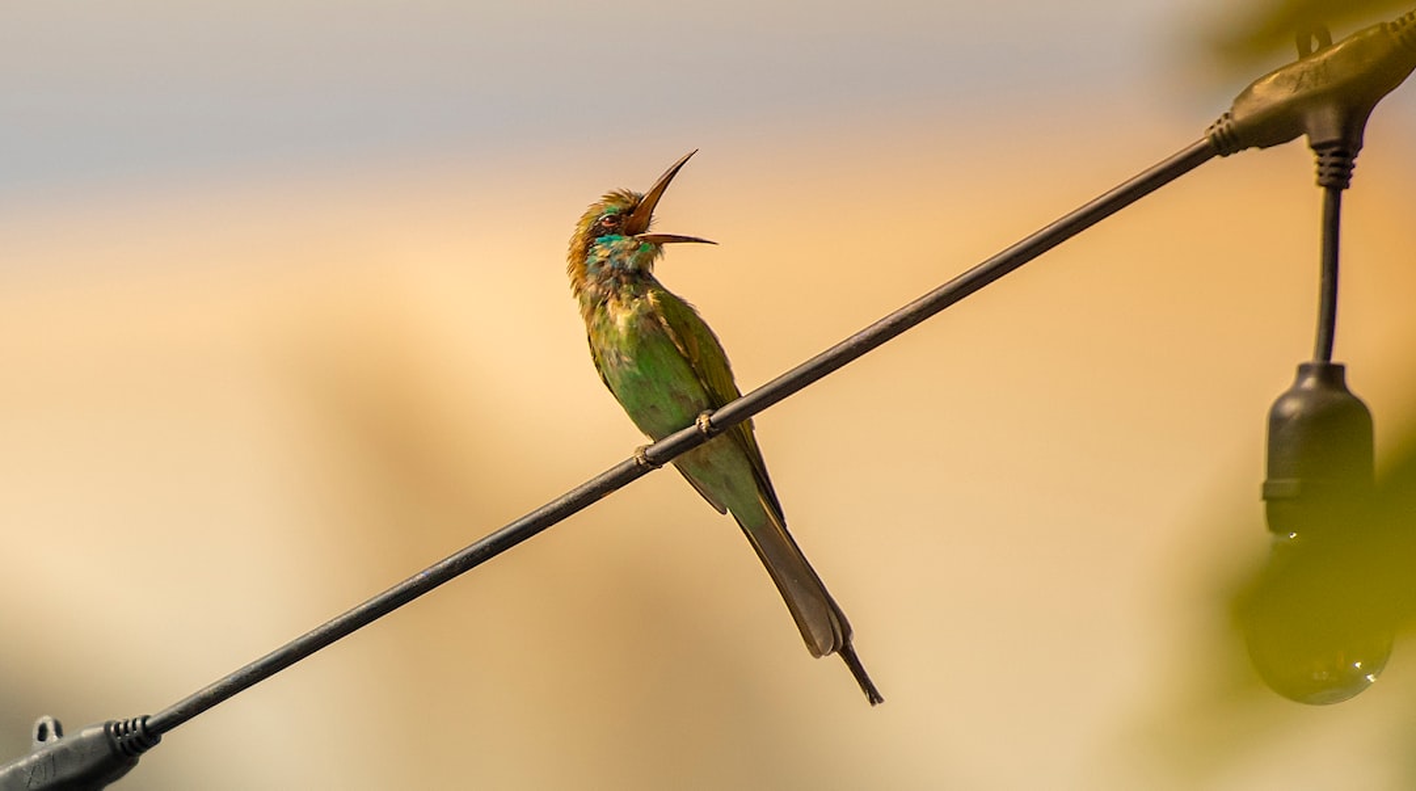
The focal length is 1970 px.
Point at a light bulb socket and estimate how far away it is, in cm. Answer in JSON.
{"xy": [1317, 453], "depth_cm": 75.8}
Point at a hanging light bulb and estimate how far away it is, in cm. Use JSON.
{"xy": [1319, 548], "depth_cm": 55.9}
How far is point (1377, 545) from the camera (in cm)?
55.4
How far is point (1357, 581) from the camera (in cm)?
55.7
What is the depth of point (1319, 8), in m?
0.575
